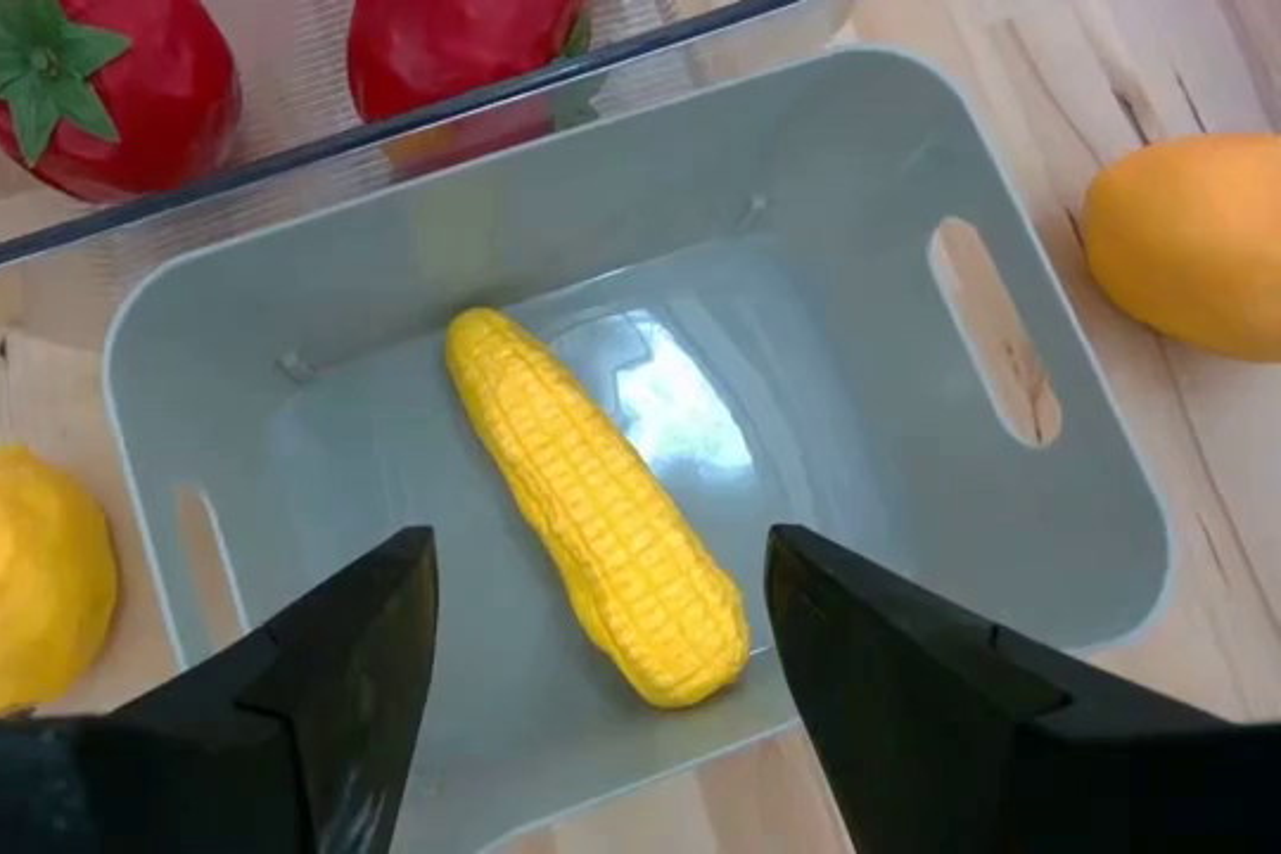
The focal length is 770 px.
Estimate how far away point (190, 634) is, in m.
0.155
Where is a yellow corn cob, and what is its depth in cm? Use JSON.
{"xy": [655, 601], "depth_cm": 19.0}
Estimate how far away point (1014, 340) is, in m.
0.243
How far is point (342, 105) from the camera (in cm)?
24.9
